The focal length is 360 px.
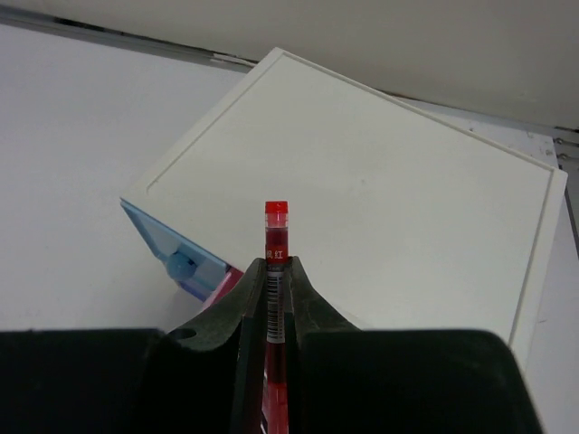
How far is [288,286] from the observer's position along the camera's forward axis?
0.358 feet

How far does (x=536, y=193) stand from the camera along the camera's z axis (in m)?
0.233

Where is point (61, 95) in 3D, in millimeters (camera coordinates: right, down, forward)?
(-302, -163, 464)

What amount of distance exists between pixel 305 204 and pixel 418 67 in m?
0.389

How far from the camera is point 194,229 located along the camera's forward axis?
0.200 metres

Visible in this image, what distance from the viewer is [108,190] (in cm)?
39.6

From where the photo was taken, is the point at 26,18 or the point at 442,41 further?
the point at 26,18

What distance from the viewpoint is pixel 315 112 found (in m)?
0.254

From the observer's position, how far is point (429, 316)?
185 millimetres

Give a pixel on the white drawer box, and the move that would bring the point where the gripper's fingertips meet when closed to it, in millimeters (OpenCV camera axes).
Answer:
[381, 181], offset (63, -44, 79)

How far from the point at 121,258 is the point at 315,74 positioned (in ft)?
0.835

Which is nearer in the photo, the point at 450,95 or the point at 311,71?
the point at 311,71

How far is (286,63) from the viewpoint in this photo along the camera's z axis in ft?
0.920

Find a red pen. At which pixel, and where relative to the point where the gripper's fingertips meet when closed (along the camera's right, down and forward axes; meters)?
(275, 237), offset (-0.001, -0.012, -0.006)

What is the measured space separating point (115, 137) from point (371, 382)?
475 mm

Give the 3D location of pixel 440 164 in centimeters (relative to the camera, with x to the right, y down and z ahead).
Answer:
(10.0, -3.7, 23.9)

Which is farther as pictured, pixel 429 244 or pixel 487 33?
pixel 487 33

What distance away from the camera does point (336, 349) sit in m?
0.032

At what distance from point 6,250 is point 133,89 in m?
0.255
